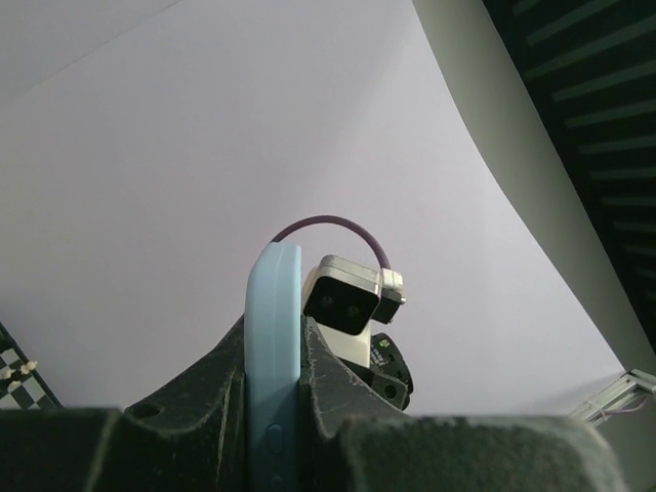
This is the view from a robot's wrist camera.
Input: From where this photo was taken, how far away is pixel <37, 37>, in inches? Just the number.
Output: 25.4
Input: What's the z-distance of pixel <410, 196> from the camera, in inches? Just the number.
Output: 33.0
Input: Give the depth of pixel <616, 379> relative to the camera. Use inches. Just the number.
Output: 35.2
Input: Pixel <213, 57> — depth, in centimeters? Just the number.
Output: 74.6
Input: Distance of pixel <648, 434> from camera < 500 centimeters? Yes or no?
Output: Yes
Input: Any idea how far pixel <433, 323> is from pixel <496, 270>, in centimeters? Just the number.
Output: 16.4
